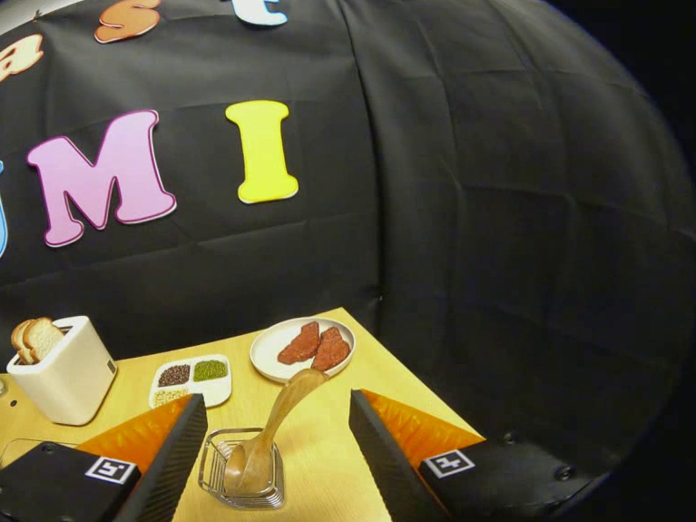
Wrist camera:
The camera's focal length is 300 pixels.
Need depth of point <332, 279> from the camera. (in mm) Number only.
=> 887
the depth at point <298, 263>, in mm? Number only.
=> 807
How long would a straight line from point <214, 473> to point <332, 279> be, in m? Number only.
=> 0.717
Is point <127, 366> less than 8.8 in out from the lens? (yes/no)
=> No
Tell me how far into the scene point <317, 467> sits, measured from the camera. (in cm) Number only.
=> 27.7
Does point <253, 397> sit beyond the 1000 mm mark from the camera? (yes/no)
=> No
